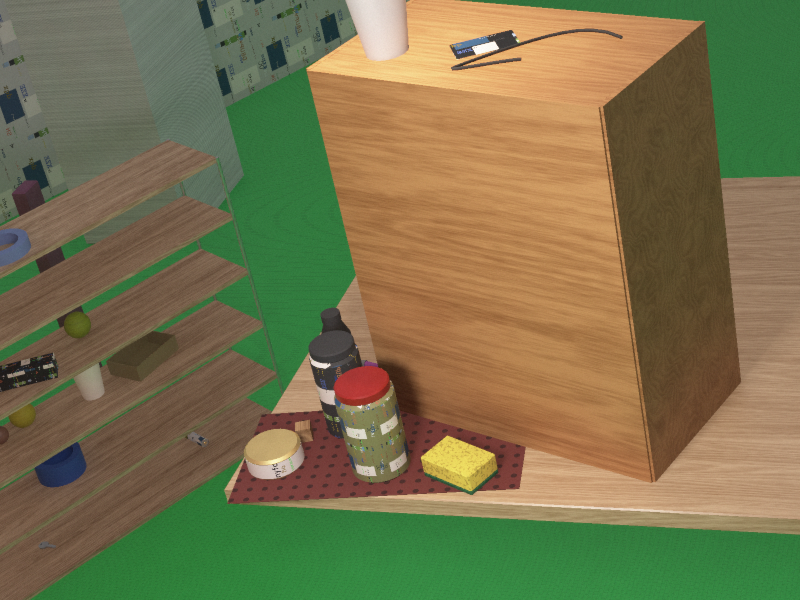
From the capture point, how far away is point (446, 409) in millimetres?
2299

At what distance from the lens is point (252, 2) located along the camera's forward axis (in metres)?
5.35

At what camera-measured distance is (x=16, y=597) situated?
331.2 centimetres

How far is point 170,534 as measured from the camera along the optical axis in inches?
134.31

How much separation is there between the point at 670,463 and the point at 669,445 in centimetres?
2.9

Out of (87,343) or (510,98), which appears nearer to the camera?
(510,98)

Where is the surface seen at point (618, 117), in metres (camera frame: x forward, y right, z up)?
(1.861, 0.258, 0.215)

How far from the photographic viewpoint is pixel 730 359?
2.22m

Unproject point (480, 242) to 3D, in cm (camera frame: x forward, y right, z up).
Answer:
(207.0, 10.6, 7.6)

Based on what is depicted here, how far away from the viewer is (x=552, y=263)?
2.01m

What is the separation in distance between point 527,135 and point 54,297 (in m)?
1.57

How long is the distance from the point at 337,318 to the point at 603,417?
48.1cm

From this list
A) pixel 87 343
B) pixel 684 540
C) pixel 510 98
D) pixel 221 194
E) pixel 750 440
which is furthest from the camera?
pixel 221 194

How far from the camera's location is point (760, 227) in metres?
2.62

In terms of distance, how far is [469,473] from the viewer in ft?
7.05

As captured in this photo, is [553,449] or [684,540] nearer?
[553,449]

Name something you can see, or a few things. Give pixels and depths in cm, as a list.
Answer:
- card [484,44]: 205.7 cm

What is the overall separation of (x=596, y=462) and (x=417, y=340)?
1.019 ft
